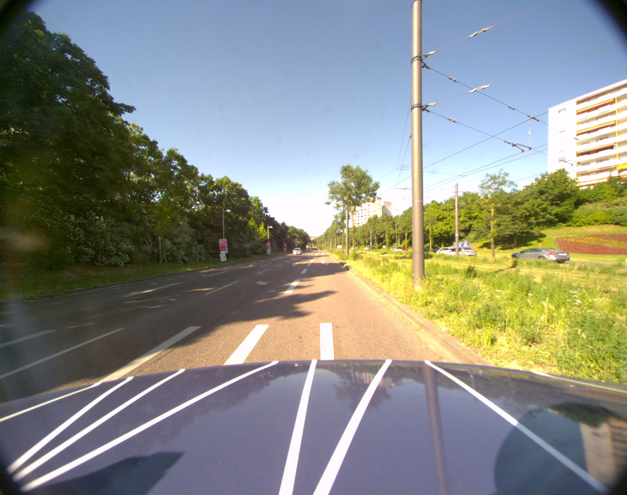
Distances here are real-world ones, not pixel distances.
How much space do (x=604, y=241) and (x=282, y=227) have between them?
56572mm

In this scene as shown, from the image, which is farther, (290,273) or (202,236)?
(202,236)

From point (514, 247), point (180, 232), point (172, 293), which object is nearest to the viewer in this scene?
point (172, 293)

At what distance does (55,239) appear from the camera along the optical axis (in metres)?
12.4

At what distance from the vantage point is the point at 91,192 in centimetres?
1043

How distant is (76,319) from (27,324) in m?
0.91

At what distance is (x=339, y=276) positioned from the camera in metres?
12.5

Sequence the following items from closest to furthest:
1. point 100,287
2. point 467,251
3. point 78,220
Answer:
point 100,287
point 78,220
point 467,251

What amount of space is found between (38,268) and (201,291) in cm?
975

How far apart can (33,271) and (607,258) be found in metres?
46.1

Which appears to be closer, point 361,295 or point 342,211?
point 361,295

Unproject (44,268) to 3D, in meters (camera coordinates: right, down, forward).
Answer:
(-14.03, 0.95, 11.45)

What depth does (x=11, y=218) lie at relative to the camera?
11173mm

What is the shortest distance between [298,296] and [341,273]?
631 centimetres

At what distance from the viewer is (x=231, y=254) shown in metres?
31.6

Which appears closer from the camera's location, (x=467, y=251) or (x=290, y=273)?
(x=290, y=273)

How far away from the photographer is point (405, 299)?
573 centimetres

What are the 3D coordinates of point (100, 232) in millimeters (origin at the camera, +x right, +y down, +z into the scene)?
(-14551, -1217, 14983)

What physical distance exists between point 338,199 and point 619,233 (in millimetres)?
39651

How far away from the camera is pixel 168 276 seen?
48.1 feet

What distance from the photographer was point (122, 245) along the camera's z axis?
52.0ft

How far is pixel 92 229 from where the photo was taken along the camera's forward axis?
47.6 feet

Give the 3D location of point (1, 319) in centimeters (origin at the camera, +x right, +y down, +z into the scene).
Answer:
(-872, 194, 613)
